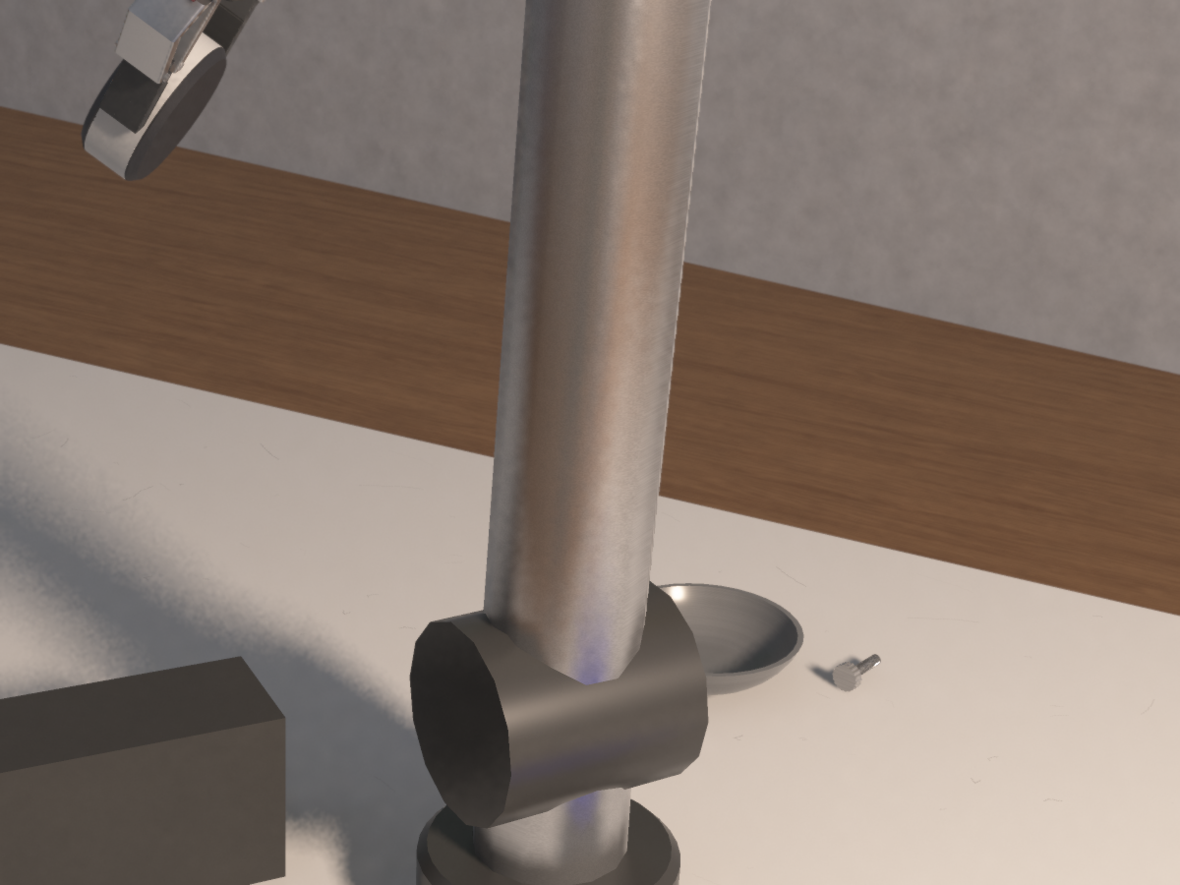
### Length of the straight line joining the bolt near (853, 673) and the spot at (553, 72)?
Estimated: 450 mm.

### What's the z-distance of the spot at (683, 299) from the camera?
Around 4026 mm.

### Between the spot at (539, 741) and the bolt near (853, 673), which is further from where the shot was taken?
The bolt near (853, 673) is farther.

### How far is the spot at (414, 658) from where the picture was taken?
The depth is 862 mm.

### Tell me how far it is between the spot at (539, 741) and the spot at (1114, 249).
About 3148 mm, straight-line.

### depth check: the spot at (154, 812) beyond the spot at (553, 72)? True or false?
true

### Of the two, the spot at (1114, 249) and the spot at (535, 524), which is closest to the camera?
The spot at (535, 524) is closer.

